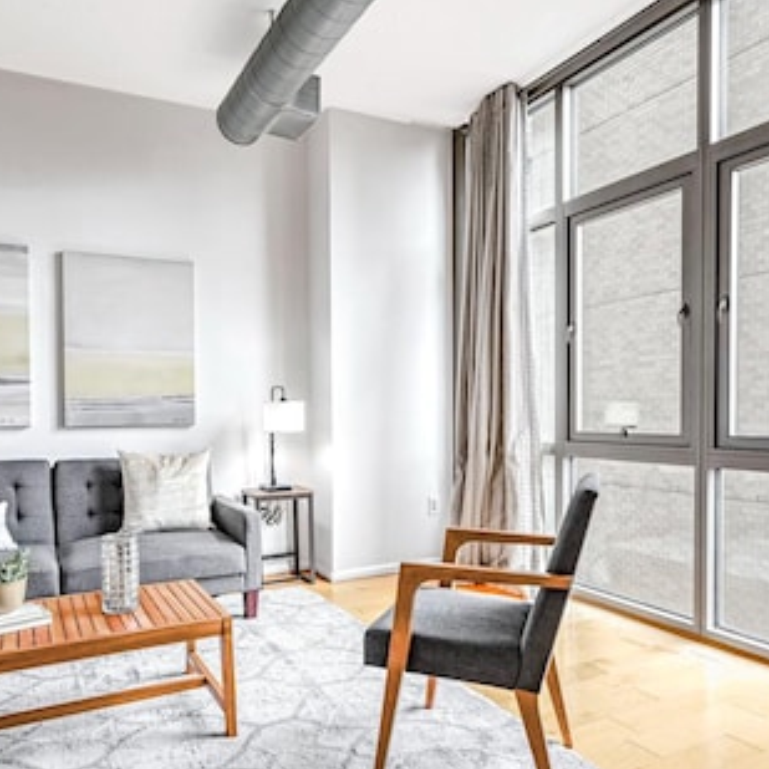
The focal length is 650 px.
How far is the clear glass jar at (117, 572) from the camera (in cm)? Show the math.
Edges: (119, 531), (120, 615)
Actual span ≈ 28.5 cm
Span in the image = sqrt((120 - 119)^2 + (615 - 531)^2) = 84 px
Distance = focal length * actual span / span in the image = 650 * 28.5 / 84 = 220.5 cm
